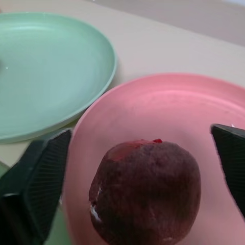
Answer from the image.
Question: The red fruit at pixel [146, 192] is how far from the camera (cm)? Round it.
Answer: The red fruit at pixel [146, 192] sits about 9 centimetres away.

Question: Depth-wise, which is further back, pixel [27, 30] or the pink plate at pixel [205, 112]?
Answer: That would be pixel [27, 30].

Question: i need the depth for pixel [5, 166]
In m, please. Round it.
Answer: Roughly 0.14 metres from the viewpoint.

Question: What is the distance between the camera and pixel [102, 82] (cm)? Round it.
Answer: Maybe 19 centimetres.

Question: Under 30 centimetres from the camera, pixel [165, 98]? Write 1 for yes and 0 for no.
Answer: 1

